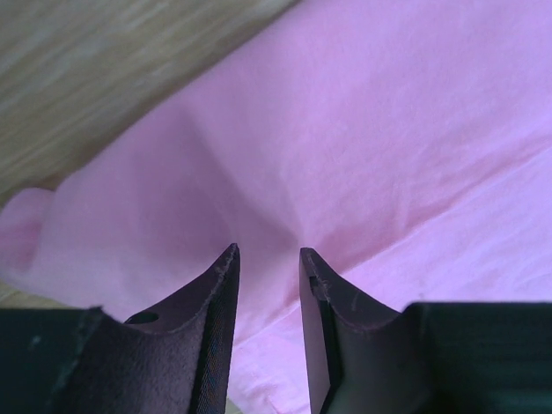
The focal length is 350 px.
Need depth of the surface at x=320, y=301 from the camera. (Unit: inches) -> ~3 inches
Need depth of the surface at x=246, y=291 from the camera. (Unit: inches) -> ~7 inches
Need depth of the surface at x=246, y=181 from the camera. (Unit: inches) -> ~6 inches
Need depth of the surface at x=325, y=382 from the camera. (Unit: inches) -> ~3 inches
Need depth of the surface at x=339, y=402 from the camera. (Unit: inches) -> ~3 inches
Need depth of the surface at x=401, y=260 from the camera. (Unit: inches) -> ~7 inches
